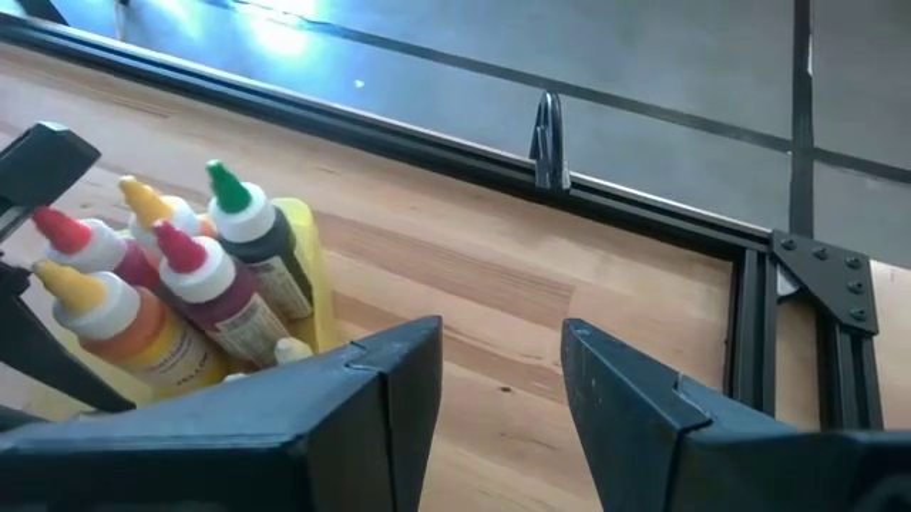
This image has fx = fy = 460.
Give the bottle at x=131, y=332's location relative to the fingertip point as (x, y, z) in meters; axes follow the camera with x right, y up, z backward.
(-0.155, -0.014, -0.090)

